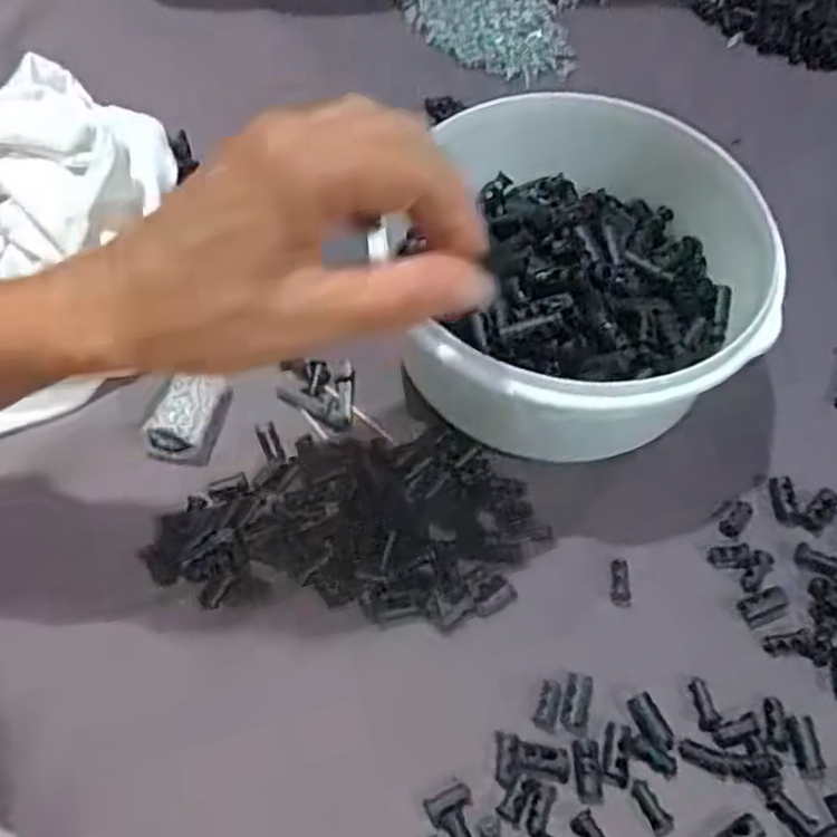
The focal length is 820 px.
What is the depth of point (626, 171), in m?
0.320
